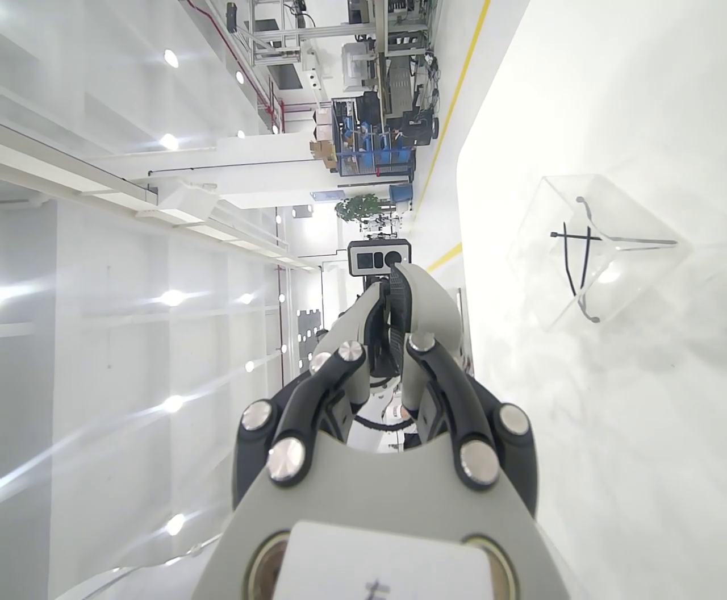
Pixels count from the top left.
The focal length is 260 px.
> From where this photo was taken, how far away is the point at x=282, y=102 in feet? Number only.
18.8
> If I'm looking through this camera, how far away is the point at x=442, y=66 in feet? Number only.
9.6
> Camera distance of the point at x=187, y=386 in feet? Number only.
13.8
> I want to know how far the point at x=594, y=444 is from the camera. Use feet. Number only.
0.7
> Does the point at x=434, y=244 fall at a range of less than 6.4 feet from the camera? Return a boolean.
False
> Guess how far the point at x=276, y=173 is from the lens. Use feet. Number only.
15.7
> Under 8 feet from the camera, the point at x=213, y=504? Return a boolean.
False
